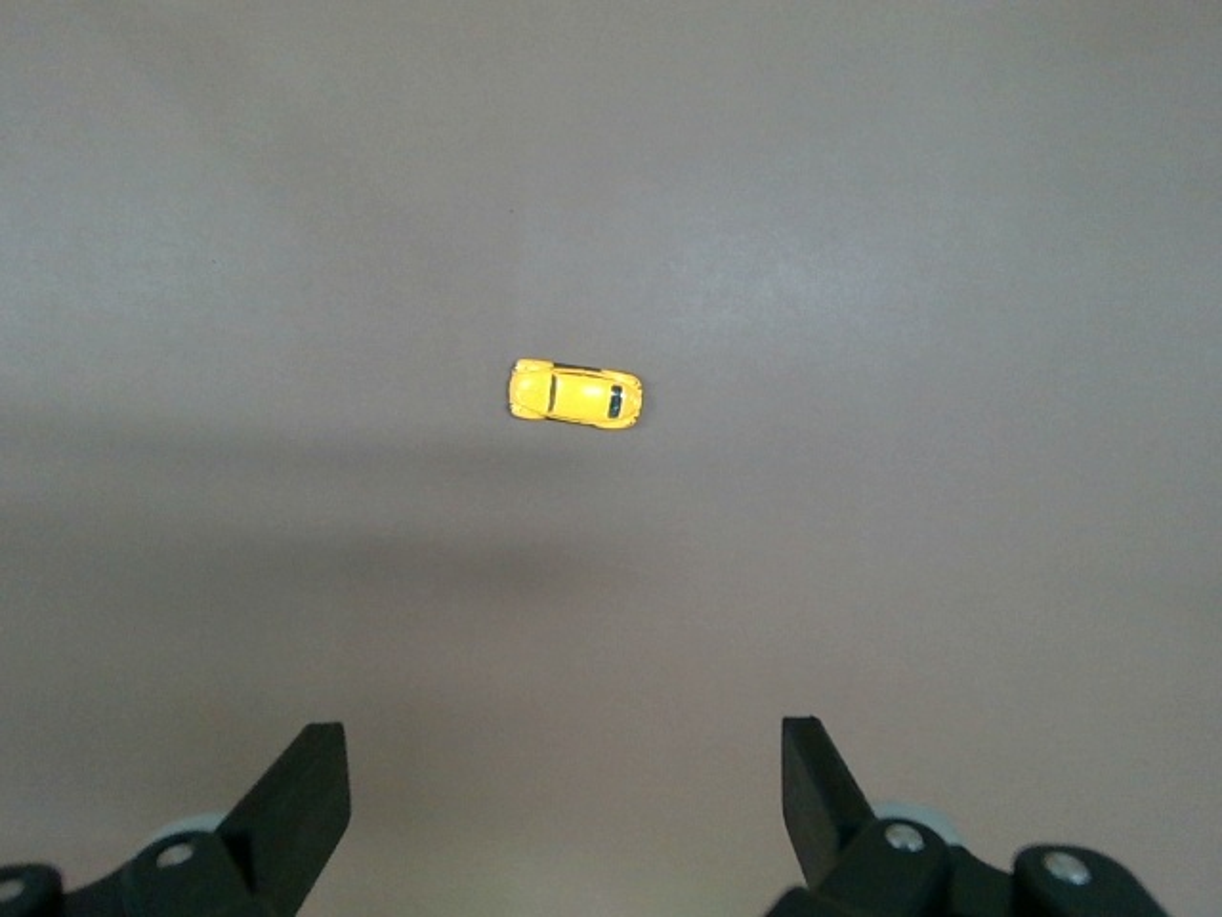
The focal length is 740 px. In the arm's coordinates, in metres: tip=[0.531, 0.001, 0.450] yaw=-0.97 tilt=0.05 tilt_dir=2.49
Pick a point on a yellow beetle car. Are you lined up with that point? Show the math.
Yellow beetle car: pixel (548, 390)
Going straight down, the gripper lands at: (625, 460)
Error right in the image ≈ -0.059 m
Error up in the image ≈ 0.059 m
Image right, in the arm's axes = (cos(yaw), sin(yaw)) = (cos(-0.97), sin(-0.97)) = (0.565, -0.825)
Image up, in the arm's axes = (-sin(yaw), cos(yaw)) = (0.825, 0.565)
Move = error right × image right + error up × image up = -0.059 × (0.565, -0.825) + 0.059 × (0.825, 0.565) = (0.015, 0.082) m
Goal = tip + move = (0.531, 0.001) + (0.015, 0.082) = (0.546, 0.083) m
Length of the move = √(0.015² + 0.082²) = 0.083 m
Lined up (within 0.02 m)? 0.083 ≥ 0.02, so no
